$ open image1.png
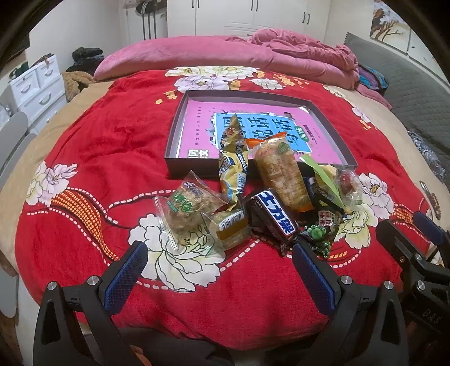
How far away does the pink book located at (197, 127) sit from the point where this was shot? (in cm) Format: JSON {"result_cm": 29.7}
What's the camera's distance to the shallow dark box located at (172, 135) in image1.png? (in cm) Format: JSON {"result_cm": 24.7}
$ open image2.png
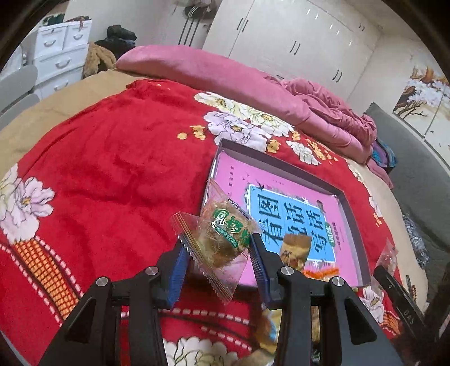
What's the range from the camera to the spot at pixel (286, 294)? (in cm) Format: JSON {"result_cm": 6.5}
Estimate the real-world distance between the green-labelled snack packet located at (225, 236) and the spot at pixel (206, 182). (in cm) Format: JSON {"result_cm": 14.5}
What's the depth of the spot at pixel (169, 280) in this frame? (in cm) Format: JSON {"result_cm": 7.1}
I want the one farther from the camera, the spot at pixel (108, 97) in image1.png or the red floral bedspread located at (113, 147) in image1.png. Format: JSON {"result": "spot at pixel (108, 97) in image1.png"}
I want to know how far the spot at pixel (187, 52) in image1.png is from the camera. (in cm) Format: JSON {"result_cm": 50.3}
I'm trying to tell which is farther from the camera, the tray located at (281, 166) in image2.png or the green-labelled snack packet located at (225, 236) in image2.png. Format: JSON {"result": "tray"}
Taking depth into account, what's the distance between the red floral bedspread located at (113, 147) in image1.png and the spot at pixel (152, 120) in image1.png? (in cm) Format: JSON {"result_cm": 9.4}
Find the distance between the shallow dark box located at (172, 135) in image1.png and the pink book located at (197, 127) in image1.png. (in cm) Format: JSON {"result_cm": 6.7}
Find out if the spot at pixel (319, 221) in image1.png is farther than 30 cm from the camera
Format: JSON {"result": false}
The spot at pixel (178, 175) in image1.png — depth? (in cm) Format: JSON {"result_cm": 22.9}
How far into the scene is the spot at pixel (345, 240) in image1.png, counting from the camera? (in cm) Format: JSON {"result_cm": 17.8}
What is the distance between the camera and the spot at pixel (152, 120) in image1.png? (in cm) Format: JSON {"result_cm": 30.3}
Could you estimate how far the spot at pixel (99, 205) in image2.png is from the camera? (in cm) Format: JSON {"result_cm": 16.8}
